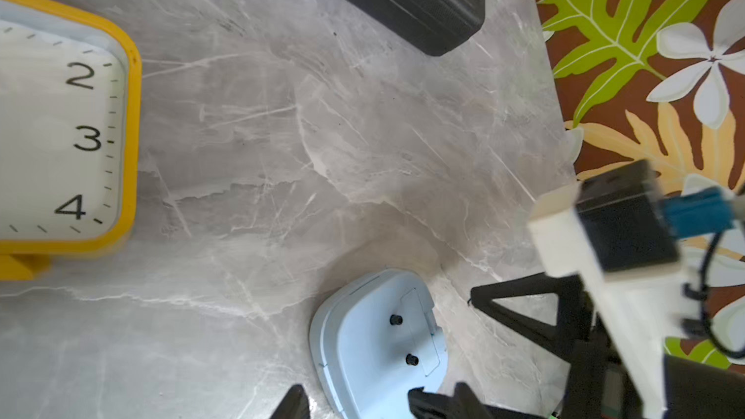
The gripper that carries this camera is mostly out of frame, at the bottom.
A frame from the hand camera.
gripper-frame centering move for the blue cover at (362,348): left: 1.0cm, down: 7.5cm
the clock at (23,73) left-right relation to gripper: left
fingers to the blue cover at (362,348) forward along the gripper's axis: 8.9cm
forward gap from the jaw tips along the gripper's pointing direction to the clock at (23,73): 8.5cm
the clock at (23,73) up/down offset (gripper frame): up: 7.6cm
